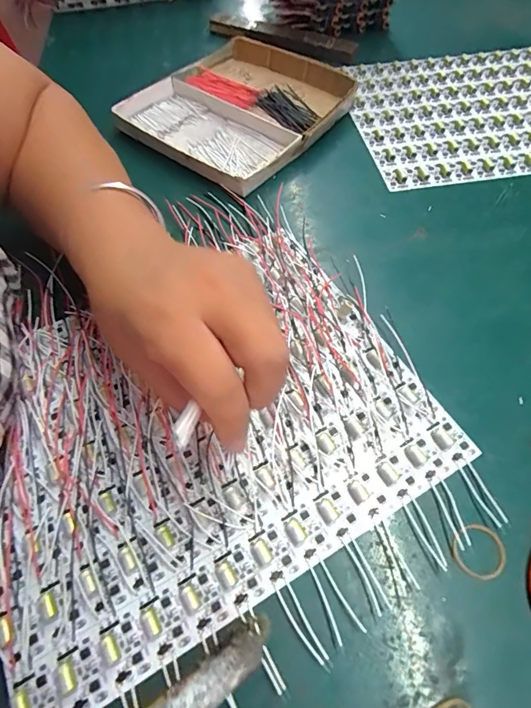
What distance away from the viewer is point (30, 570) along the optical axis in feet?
0.78

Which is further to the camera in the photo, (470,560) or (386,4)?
(386,4)

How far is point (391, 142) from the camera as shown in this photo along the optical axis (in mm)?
437

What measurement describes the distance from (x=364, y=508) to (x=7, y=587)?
0.21 m

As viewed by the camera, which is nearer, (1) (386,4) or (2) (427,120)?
(2) (427,120)

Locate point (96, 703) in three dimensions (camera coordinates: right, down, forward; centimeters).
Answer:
(-8.3, 17.2, 20.8)

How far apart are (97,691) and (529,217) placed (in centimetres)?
46.7

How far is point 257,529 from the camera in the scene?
247mm

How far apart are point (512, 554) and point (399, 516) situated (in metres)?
0.06

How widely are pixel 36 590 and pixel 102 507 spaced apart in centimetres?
5.3

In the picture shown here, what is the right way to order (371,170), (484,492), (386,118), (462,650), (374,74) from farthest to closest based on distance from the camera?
(374,74)
(386,118)
(371,170)
(484,492)
(462,650)

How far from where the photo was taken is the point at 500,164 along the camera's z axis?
417 millimetres

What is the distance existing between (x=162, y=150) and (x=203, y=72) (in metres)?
0.14

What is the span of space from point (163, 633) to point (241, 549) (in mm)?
56

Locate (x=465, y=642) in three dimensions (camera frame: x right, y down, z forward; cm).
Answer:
(10.4, 15.0, 21.9)

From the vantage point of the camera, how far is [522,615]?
0.736ft

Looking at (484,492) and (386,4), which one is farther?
(386,4)

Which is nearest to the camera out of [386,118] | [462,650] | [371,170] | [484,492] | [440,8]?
[462,650]

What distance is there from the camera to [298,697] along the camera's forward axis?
0.21m

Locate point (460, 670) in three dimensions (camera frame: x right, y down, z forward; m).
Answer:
(0.099, 0.160, 0.213)

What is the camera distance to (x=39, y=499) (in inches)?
10.11

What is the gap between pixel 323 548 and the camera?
0.794 ft

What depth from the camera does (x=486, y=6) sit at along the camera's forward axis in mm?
759
